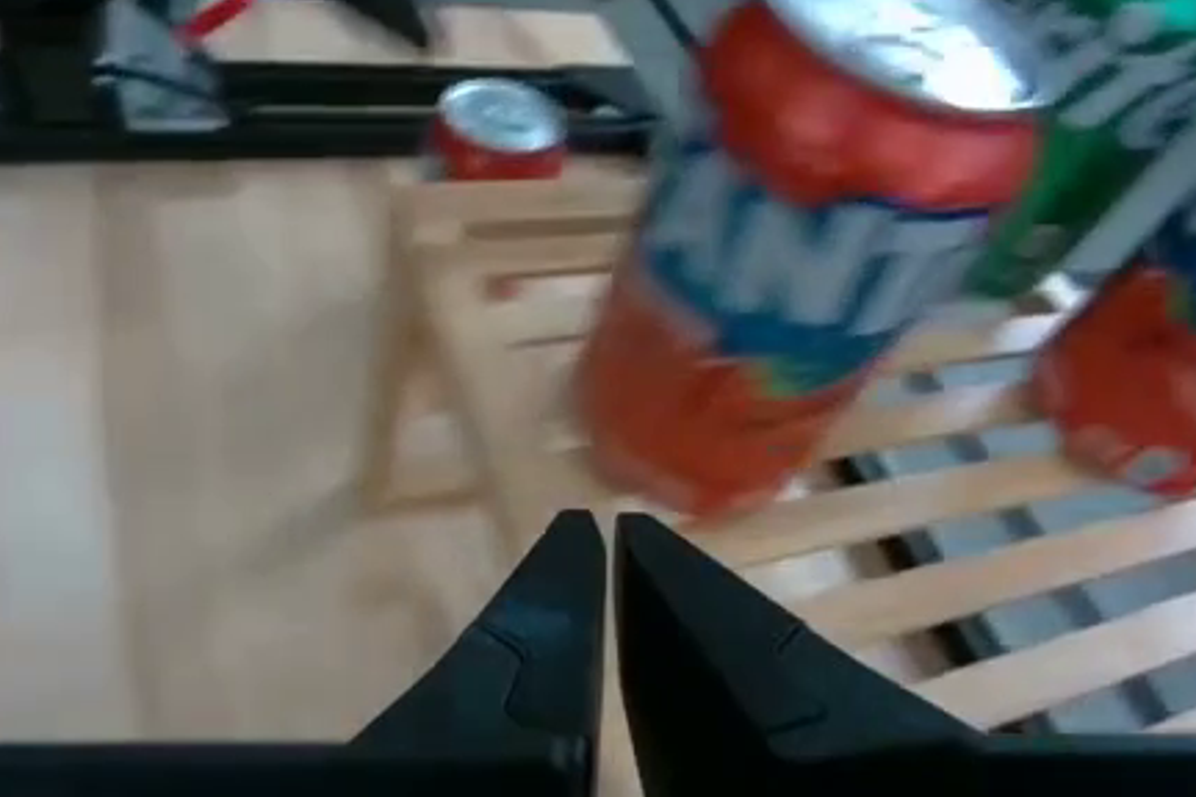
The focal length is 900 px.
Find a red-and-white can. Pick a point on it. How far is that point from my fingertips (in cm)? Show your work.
Where the fingertips would meet: pixel (628, 557), depth ≈ 10.9 cm
Red-and-white can: pixel (499, 136), depth ≈ 40.1 cm
Forward = object depth - fingertip depth = 40.1 - 10.9 = 29.2 cm
Right of the fingertips ≈ -2.9 cm
Down from the fingertips ≈ -13.7 cm
Straight-line distance = √(forward² + right² + down²) = √(29.2² + (-2.9)² + (-13.7)²) = 32.4 cm
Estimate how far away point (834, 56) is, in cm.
15.2
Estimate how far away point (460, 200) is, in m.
0.292
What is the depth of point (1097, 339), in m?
0.263
